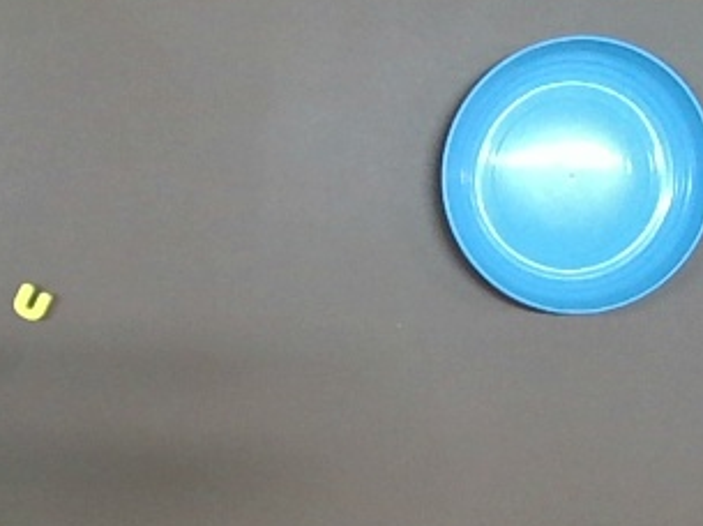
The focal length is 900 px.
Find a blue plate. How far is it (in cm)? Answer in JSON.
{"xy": [579, 148], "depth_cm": 65.6}
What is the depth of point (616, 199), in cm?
65.8
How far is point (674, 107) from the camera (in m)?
0.64
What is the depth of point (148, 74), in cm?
65.4
